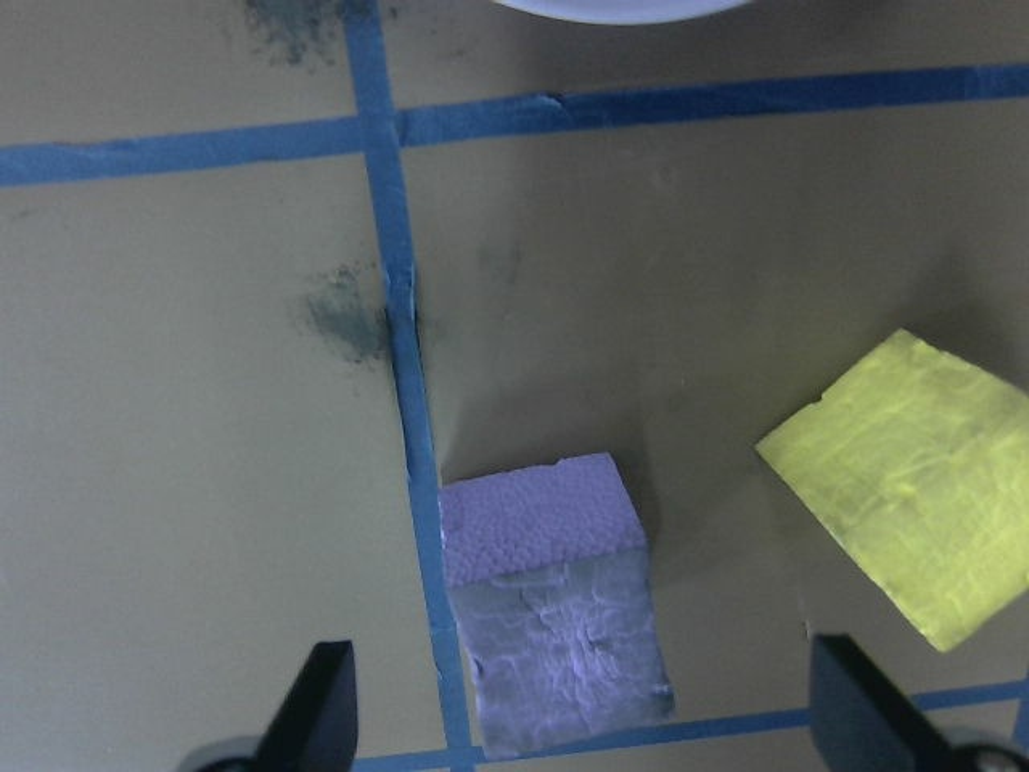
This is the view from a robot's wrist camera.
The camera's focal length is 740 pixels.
Query: The length of the purple block @ column 553, row 603 is what? Give it in inches.
Result: A ruler laid along the purple block @ column 553, row 603 would read about 3.3 in.
Query: dist the yellow block @ column 906, row 483 to the purple block @ column 553, row 603? Give it in inches.
Result: The yellow block @ column 906, row 483 and the purple block @ column 553, row 603 sit about 4.0 in from each other.
Query: Could you tell me the width of the purple block @ column 553, row 603? Give it in inches.
Result: The estimated width of the purple block @ column 553, row 603 is 2.1 in.
Query: Tell me the distance between the camera and the purple block @ column 553, row 603. Give it in inches.
Result: The picture puts the purple block @ column 553, row 603 at a depth of 8.0 in.
Query: the depth at the yellow block @ column 906, row 483? Give it in inches.
Result: The picture puts the yellow block @ column 906, row 483 at a depth of 7.9 in.
